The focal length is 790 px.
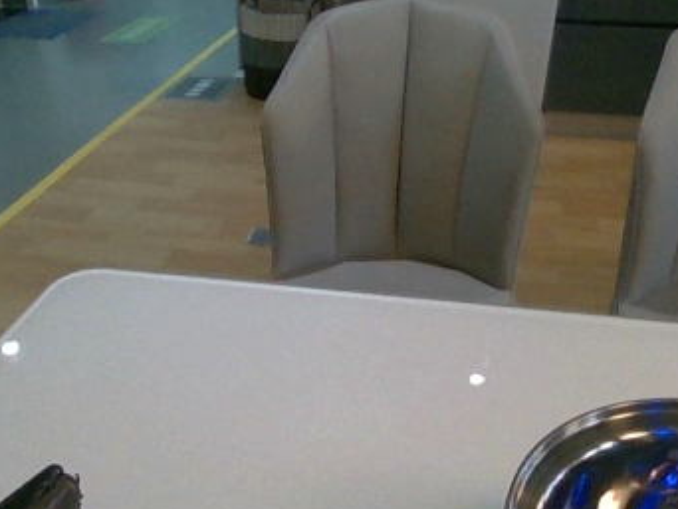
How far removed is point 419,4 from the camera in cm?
138.1

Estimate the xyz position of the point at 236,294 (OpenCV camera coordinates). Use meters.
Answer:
(-0.109, 0.043, 0.846)

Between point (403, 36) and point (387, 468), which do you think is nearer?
point (387, 468)

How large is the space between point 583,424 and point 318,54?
41.70 inches

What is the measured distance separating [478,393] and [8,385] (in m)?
0.421

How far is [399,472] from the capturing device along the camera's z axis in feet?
1.974

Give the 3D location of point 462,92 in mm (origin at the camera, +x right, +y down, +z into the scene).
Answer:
(212, -276, 1392)

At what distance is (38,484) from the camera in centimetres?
9.1

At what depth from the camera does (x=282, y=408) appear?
67.4 cm

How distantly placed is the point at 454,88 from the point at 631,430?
1039mm

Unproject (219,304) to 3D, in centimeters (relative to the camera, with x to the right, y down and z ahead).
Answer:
(-12.5, 5.3, 82.5)

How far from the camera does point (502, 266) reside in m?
1.435

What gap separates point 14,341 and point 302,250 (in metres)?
0.779

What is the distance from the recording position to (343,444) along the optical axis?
2.070ft

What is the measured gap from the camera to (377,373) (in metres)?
0.721

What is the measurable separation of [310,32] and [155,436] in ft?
3.006

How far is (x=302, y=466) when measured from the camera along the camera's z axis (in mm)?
607

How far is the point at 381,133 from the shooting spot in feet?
4.782

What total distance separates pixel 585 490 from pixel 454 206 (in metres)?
1.089

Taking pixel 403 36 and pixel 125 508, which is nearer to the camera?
pixel 125 508
